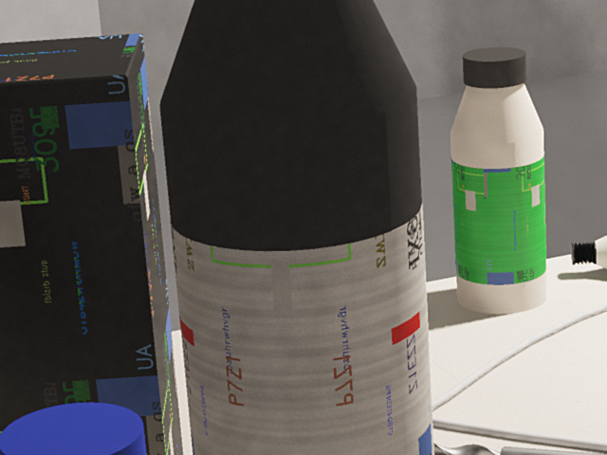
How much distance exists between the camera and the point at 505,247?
82.2cm

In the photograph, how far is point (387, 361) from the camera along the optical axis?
50.3 cm

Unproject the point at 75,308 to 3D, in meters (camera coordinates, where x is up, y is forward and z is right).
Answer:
(-0.028, 0.600, -0.080)

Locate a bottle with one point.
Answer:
[498, 187]

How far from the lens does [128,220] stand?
59.1cm

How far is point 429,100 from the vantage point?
159.00 inches

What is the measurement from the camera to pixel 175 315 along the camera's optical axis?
2.808 m

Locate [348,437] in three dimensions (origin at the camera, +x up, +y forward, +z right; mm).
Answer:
(-62, 503, 13)

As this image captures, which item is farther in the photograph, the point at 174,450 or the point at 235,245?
the point at 174,450

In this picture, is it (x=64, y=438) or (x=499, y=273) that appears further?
(x=499, y=273)

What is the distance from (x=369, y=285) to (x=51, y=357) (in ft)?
0.522

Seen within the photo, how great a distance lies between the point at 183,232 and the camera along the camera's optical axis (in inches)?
19.74

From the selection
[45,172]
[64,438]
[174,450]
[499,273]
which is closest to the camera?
[64,438]

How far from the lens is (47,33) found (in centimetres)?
239.9

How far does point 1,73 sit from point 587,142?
310.1 centimetres

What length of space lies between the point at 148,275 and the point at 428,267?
2.359 m

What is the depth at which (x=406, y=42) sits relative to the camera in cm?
399.7

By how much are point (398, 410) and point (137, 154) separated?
0.140m
